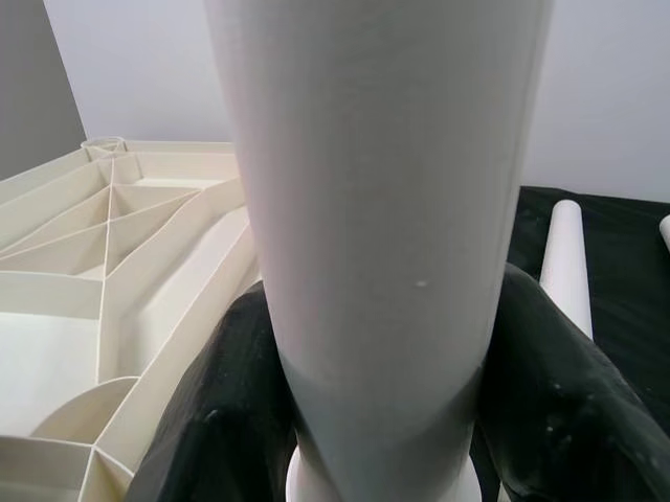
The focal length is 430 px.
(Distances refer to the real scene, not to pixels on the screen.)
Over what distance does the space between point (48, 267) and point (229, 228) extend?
144 mm

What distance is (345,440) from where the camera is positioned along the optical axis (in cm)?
6.3

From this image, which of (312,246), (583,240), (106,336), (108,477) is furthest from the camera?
(583,240)

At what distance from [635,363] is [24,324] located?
15.60 inches

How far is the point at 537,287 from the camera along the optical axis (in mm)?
69

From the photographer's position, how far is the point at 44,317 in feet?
0.870

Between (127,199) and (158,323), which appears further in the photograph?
(127,199)

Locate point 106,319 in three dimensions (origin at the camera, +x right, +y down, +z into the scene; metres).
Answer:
(-0.140, 0.045, 0.254)

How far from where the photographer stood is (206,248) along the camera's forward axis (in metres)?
0.355

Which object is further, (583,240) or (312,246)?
(583,240)

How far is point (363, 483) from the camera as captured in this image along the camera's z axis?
6.8 centimetres

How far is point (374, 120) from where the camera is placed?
0.173ft

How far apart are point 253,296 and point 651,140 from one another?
0.451 meters

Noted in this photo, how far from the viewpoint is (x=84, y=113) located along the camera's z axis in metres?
0.645

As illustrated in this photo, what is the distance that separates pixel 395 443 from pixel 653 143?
449 millimetres

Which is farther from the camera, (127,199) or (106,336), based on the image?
(127,199)

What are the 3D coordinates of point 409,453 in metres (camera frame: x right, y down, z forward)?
(0.011, 0.032, 0.064)

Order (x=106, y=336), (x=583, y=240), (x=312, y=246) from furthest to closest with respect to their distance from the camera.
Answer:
(x=583, y=240) > (x=106, y=336) > (x=312, y=246)

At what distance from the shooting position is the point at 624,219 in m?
0.425

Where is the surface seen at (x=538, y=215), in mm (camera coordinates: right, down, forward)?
(211, -31, 444)

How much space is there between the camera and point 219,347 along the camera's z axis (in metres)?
0.061

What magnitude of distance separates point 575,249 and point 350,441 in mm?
366

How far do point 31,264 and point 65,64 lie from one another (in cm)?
46.2
